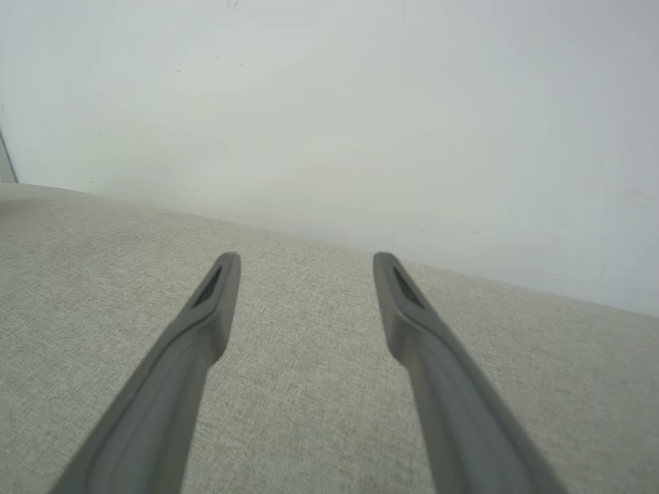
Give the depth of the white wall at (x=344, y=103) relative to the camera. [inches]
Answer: 18.5 in
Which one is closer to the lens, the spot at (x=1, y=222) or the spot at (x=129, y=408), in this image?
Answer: The spot at (x=129, y=408)
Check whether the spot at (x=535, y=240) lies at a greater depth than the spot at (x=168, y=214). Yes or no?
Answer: Yes
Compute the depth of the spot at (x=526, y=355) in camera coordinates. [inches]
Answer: 9.2 in
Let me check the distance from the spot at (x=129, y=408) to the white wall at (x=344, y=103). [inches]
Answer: 18.7 in
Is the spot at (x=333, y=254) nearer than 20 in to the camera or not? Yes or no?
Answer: Yes
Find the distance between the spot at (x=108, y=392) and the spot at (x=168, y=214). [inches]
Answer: 10.9 in
